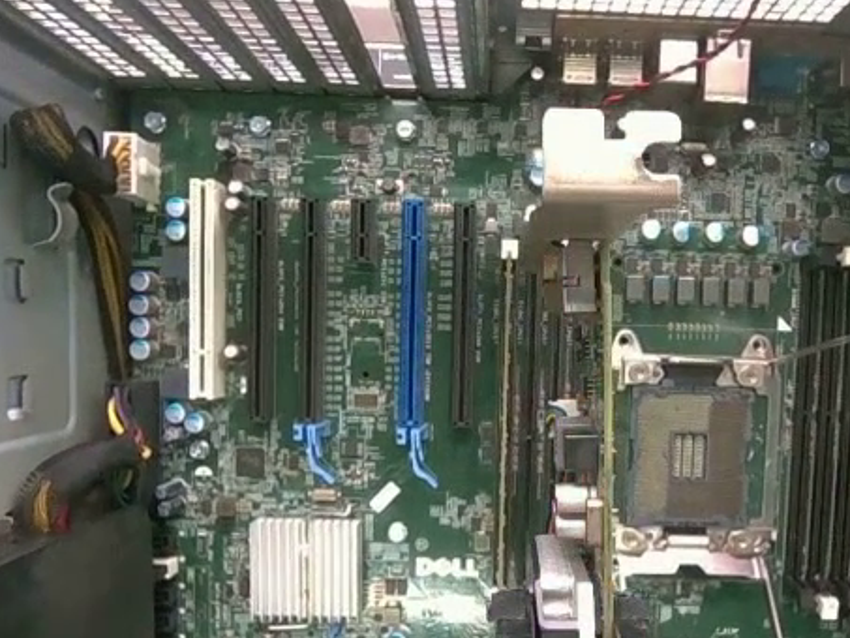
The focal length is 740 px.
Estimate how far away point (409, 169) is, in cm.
29.9
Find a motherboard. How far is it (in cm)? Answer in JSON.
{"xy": [361, 333], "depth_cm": 30.2}
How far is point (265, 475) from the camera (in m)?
0.303
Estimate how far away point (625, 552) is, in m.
0.304
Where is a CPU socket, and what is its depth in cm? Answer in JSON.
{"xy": [689, 451], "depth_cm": 30.9}
